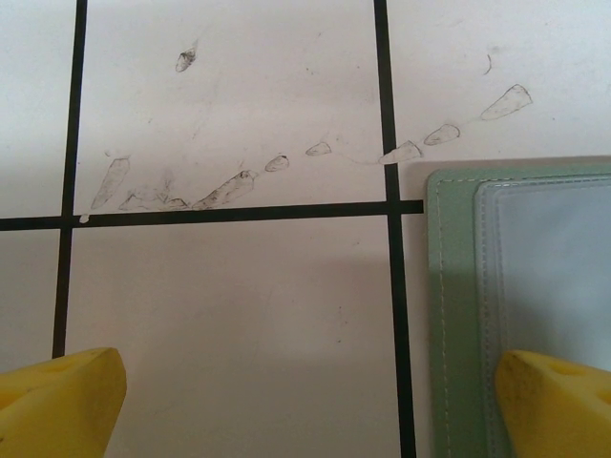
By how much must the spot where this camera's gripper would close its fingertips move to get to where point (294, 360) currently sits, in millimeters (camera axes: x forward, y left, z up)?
(10, 4, -1)

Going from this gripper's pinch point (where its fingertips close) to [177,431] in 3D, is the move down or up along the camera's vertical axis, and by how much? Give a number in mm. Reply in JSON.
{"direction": "down", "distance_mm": 22}

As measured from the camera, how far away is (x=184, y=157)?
116 mm

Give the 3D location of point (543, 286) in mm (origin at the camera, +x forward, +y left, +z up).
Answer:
(99, -64, -15)

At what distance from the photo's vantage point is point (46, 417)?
68mm

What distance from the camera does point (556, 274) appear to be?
99 millimetres

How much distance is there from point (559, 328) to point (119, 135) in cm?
13.8

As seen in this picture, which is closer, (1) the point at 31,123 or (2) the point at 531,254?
(2) the point at 531,254

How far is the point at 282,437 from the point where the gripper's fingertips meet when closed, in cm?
2.4

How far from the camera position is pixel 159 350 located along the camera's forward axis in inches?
4.25

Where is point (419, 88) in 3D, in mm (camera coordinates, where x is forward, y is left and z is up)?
(112, -35, 43)

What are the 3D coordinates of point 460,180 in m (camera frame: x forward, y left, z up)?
(0.107, -0.045, 0.014)

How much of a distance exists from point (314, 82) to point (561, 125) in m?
0.07

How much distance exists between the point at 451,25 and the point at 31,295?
0.15 meters

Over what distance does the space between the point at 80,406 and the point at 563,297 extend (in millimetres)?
118

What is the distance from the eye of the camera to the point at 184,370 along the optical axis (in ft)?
0.35

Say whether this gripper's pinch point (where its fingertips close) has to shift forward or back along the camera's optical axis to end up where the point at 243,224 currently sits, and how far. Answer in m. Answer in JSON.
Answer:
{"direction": "forward", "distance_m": 0.017}

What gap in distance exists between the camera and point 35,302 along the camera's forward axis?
0.11 metres

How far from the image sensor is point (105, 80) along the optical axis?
0.12 m

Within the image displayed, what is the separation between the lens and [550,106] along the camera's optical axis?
0.11 metres

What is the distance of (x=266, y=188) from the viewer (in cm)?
11.2

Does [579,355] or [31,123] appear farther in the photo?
[31,123]

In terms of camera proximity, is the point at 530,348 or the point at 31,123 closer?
the point at 530,348

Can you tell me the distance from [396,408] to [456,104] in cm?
8.8
